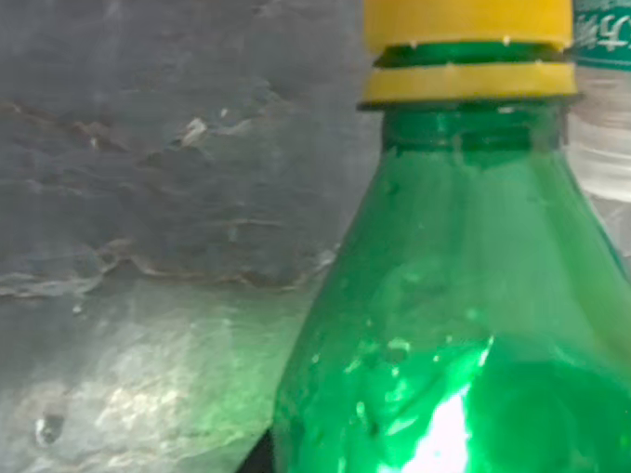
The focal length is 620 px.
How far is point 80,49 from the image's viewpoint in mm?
140

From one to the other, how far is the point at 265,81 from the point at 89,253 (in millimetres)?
50

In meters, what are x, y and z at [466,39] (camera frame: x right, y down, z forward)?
(0.019, -0.023, 0.074)

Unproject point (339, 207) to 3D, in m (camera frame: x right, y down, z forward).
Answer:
(0.007, -0.007, 0.164)

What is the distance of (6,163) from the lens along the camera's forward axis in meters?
0.14

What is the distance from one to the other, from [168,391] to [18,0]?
8.5cm

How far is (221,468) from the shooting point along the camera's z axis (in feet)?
0.56

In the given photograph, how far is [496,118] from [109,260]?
0.10 meters

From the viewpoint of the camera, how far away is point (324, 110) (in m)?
0.16

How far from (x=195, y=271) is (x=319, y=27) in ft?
0.20

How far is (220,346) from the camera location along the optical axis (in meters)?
0.17

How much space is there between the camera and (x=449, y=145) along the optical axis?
79 mm

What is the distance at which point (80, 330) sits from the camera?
155 millimetres

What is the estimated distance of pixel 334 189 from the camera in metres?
0.16

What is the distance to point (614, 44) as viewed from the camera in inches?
5.37

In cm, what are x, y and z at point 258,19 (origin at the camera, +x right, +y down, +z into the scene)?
(-1.3, -4.7, 14.7)
